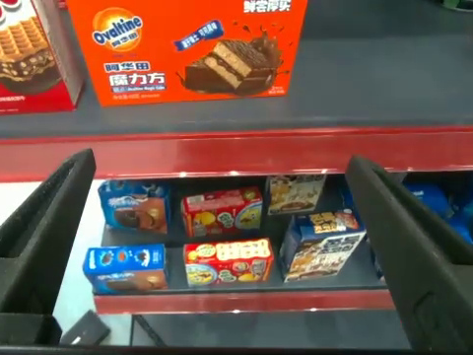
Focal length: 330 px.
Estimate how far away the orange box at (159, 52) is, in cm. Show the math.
Real span ≈ 16.4 cm
Endpoints: (83, 52), (296, 52)
Span in pixels = 296 - 83 = 213 px
Distance from the camera = focal length * real span / span in pixels = 330 * 16.4 / 213 = 25.4 cm
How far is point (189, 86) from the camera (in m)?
0.275
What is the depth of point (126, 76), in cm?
26.4
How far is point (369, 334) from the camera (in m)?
0.886
